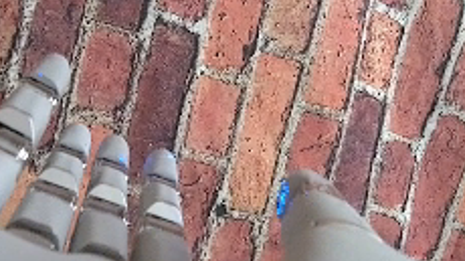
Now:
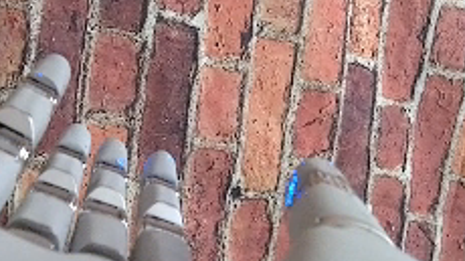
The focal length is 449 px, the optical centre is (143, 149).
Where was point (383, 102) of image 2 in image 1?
[389, 136]
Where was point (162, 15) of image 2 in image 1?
[163, 17]
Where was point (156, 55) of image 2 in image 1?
[152, 58]
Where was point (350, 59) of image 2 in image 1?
[358, 87]
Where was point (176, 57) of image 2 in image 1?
[173, 62]
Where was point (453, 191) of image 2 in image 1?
[455, 239]
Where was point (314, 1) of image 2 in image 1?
[326, 21]
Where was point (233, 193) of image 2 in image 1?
[218, 210]
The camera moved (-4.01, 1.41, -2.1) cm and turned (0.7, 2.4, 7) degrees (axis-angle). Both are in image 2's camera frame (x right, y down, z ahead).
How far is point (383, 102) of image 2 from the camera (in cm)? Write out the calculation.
Same point in image 1: (389, 136)
Lens distortion: small
Without the rotation = (389, 136) rotated by (-0.7, -2.4, -7) degrees = (362, 114)
Parallax in x = 362 - 383 = -21 px
Pixels from centre = 362 - 143 = 219 px
Depth = (focal length * move right - pixels from centre * move ahead) / parallax = (449 * (-4.01) - 219 * (-2.1)) / (-21) = (-1800.49 - (-459.9)) / (-21) = -1340.59 / (-21) = 63.8 cm
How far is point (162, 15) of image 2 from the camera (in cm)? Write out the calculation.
Same point in image 1: (163, 17)
Lens distortion: small, but non-square pixels can throw off triangulation
Estimated depth ≈ 55.0 cm
